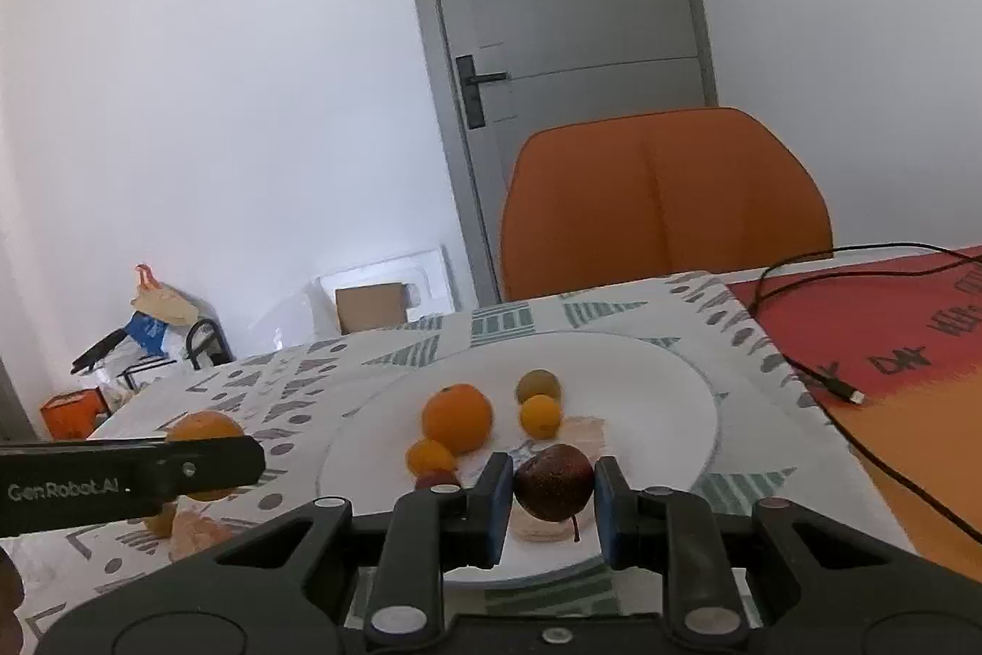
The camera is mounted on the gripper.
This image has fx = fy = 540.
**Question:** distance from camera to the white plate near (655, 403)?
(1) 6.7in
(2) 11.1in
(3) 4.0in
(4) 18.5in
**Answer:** (2) 11.1in

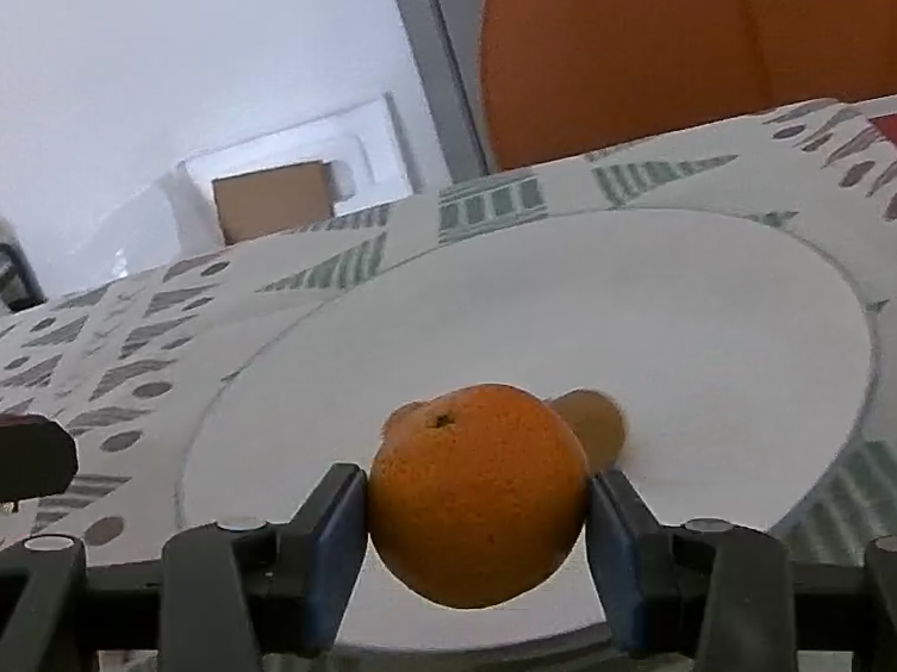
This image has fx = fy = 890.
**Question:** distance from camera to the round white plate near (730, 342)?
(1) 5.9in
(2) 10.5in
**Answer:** (2) 10.5in

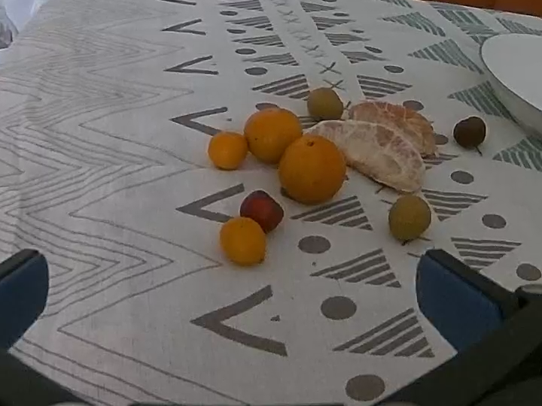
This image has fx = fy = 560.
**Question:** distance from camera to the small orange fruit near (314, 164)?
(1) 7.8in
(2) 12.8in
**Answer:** (2) 12.8in

